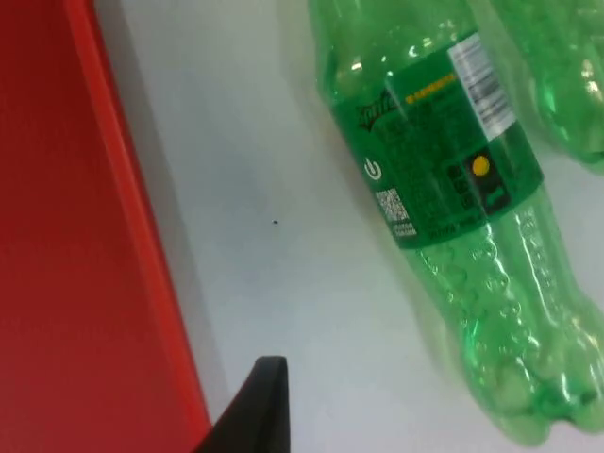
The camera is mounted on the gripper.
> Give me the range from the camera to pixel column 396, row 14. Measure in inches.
7.4 inches
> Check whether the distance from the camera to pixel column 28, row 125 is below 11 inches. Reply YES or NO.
YES
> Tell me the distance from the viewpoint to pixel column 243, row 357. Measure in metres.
0.241 metres
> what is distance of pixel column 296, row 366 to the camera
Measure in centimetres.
24.6 centimetres
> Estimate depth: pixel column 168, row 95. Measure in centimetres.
22.6 centimetres
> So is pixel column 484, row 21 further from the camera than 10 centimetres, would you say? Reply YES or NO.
YES
